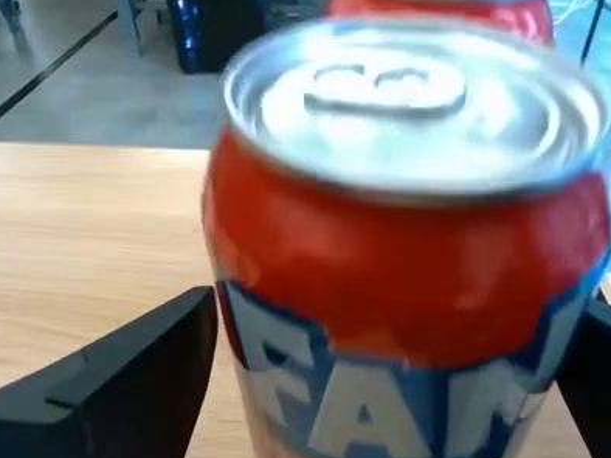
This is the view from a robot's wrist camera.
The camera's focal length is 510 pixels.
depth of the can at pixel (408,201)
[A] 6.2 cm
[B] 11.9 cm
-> A
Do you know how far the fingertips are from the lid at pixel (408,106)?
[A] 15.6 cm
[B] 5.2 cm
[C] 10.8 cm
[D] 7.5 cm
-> B
